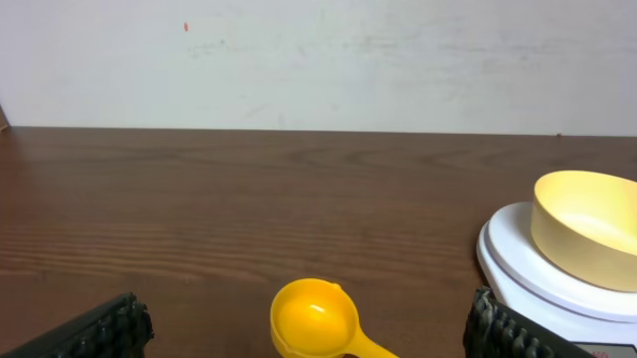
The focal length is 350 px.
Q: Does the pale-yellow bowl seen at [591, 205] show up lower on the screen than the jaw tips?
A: Nope.
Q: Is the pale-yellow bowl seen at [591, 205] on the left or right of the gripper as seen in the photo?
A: Right.
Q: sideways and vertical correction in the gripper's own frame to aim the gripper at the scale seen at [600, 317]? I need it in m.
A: 0.217 meters to the right and 0.124 meters down.
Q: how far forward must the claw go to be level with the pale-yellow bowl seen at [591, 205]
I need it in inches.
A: Approximately 8.3 inches.
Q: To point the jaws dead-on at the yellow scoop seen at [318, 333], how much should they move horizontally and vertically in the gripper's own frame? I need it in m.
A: 0.007 meters to the right and 0.139 meters down.
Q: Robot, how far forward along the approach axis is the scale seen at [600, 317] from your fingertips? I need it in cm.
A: Approximately 12.1 centimeters.
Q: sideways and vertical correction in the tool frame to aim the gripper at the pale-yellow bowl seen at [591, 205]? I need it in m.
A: 0.259 meters to the right and 0.077 meters down.
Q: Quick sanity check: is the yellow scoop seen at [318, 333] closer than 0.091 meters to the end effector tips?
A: Nope.
